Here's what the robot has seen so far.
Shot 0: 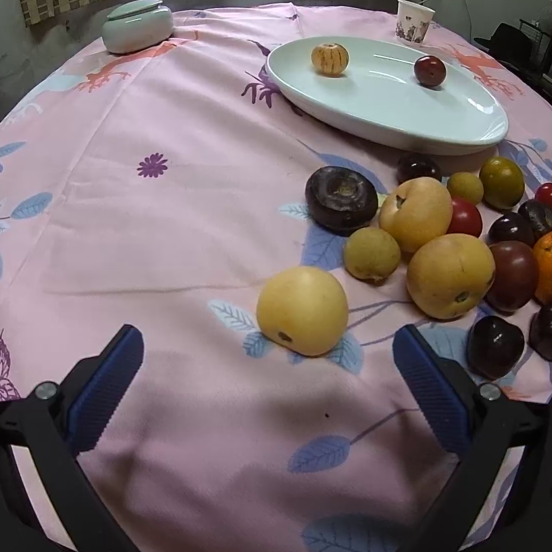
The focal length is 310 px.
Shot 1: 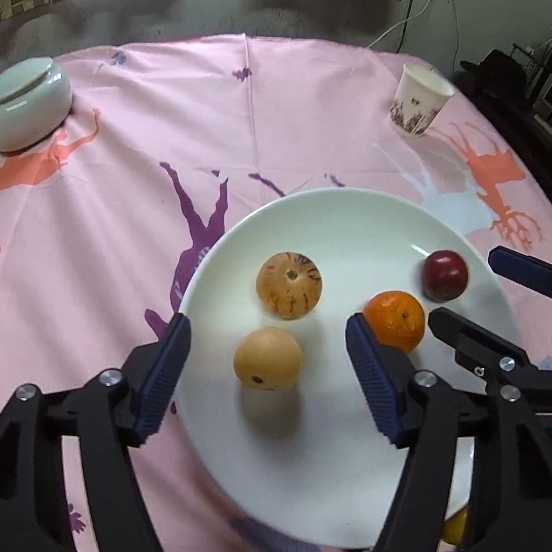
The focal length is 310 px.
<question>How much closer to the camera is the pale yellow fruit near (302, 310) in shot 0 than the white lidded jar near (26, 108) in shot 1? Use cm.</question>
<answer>13.3 centimetres</answer>
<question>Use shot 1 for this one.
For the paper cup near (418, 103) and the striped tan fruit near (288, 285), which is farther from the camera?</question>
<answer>the paper cup</answer>
